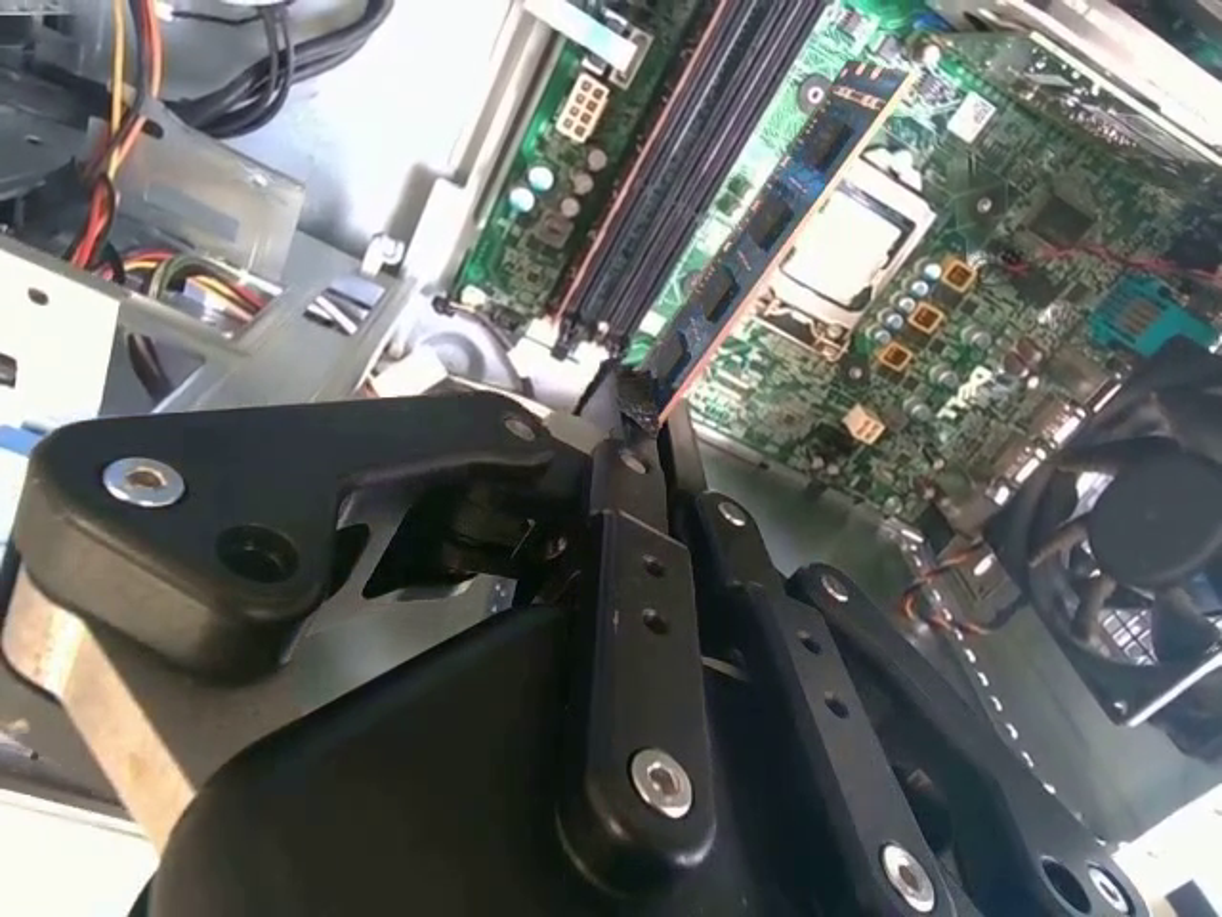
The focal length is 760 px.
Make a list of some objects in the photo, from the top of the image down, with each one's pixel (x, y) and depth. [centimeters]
black cable bundle: [256, 94], 24.5 cm
green motherboard: [585, 128], 24.6 cm
green motherboard: [1039, 277], 28.5 cm
black cooling fan: [1116, 543], 23.4 cm

